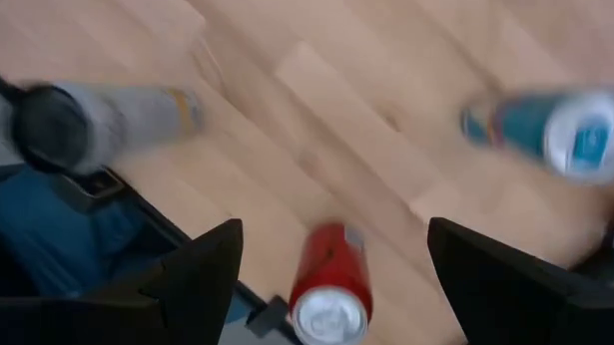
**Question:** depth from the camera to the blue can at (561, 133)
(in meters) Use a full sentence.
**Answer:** In camera coordinates, the blue can at (561, 133) has a depth of 0.176 metres.

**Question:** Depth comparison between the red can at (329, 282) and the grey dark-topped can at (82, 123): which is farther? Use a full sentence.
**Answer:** Between the red can at (329, 282) and the grey dark-topped can at (82, 123), the one lying at greater depth is the red can.

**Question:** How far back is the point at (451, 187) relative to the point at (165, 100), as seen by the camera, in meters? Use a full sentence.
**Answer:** The range offset of the point at (451, 187) beyond the point at (165, 100) is 0.050 metres.

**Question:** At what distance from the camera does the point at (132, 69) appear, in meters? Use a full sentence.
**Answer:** The distance between the lens and the point at (132, 69) is 0.333 metres.

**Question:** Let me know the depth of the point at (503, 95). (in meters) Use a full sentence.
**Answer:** The image puts the point at (503, 95) at a depth of 0.297 metres.

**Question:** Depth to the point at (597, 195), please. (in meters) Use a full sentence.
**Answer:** The point at (597, 195) appears at a camera distance of 0.306 metres.

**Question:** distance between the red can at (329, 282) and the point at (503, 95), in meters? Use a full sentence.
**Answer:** distance from the red can at (329, 282) to the point at (503, 95) is roughly 0.234 metres

